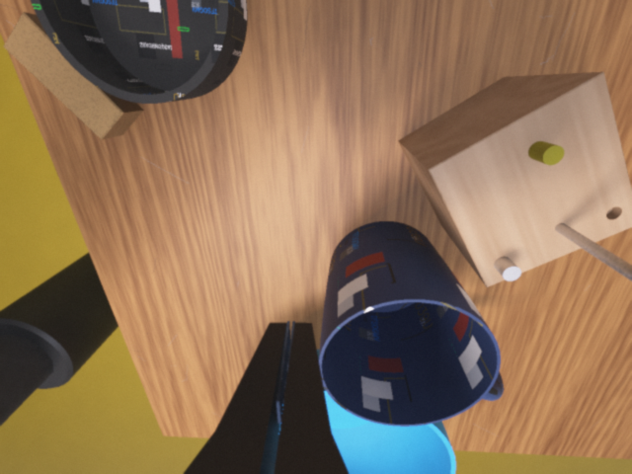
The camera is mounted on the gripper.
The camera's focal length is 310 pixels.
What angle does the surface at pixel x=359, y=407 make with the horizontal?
90 degrees.
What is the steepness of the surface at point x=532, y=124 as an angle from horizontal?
0 degrees.
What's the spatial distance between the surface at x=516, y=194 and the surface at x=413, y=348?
13 cm.
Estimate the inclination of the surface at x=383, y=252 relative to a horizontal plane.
88 degrees.
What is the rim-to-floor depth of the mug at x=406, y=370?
9 cm.
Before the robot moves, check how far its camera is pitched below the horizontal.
64 degrees.
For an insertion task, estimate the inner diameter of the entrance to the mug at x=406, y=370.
9 cm.
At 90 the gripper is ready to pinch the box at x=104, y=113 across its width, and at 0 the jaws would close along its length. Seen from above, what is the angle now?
50 degrees.
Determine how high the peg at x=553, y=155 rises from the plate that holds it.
1 cm.
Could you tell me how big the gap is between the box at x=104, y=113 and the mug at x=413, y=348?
16 cm.
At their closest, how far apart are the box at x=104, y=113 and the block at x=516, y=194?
17 cm.
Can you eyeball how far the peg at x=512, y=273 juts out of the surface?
1 cm.
